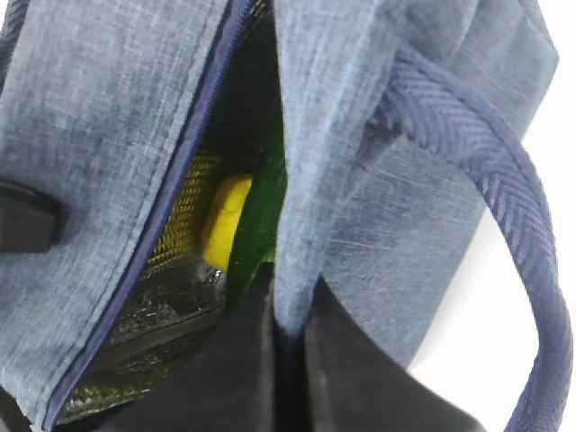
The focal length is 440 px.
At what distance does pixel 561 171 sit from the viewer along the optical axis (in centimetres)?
24.3

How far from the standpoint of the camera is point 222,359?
0.074m

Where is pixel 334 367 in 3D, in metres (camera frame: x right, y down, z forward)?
(0.007, 0.027, 0.071)

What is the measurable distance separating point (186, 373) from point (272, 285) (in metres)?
0.034

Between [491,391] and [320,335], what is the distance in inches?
8.57

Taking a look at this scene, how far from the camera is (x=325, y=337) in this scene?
0.081m

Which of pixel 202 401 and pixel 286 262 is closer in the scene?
pixel 202 401

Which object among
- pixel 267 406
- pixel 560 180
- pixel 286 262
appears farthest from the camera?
pixel 560 180

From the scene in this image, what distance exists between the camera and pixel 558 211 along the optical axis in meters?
0.242

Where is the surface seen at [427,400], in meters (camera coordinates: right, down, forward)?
(0.019, 0.028, 0.062)

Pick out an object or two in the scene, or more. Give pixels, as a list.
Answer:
- dark green cucumber (261,220)
- yellow lemon (225,219)

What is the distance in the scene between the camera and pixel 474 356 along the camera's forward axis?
25.7cm

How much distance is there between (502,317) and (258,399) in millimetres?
230

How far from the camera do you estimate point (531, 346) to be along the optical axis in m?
0.244

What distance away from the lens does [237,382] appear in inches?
2.64

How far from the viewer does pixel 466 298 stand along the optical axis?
0.262m

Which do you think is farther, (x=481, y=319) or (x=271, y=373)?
(x=481, y=319)

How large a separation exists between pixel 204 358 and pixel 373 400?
29mm
